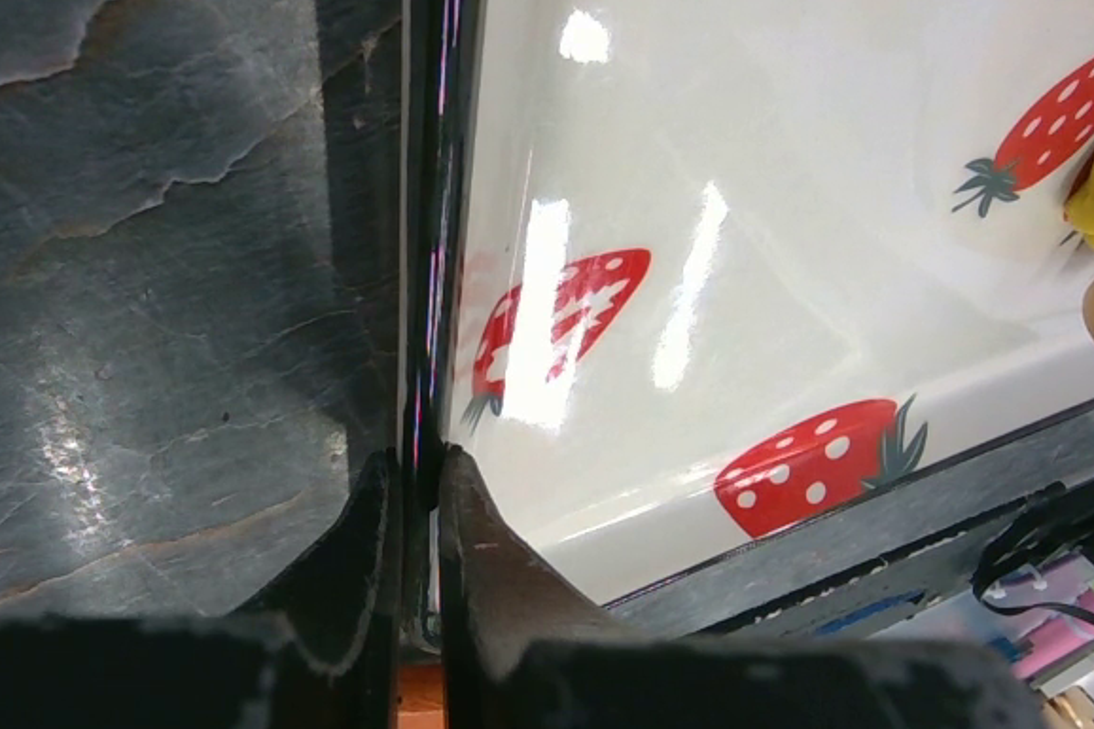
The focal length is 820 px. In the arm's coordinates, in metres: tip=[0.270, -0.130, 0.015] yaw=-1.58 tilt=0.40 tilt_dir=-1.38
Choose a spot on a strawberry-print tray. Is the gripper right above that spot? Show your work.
Strawberry-print tray: pixel (803, 97)
Where the gripper would land: (402, 423)
Gap right in the picture ≈ 0.069 m
Gap up in the picture ≈ 0.056 m
Picture right, in the arm's axes = (cos(yaw), sin(yaw)) = (cos(-1.58), sin(-1.58)) = (-0.009, -1.000)
Picture up, in the arm's axes = (-sin(yaw), cos(yaw)) = (1.000, -0.009)
Move = gap right · picture right + gap up · picture up = 0.069 · (-0.009, -1.000) + 0.056 · (1.000, -0.009) = (0.055, -0.070) m
New position = tip + move = (0.270, -0.130) + (0.055, -0.070) = (0.325, -0.200) m
Length of the move = √(0.055² + (-0.070)²) = 0.089 m
Lined up (within 0.02 m)? 0.089 ≥ 0.02, so no
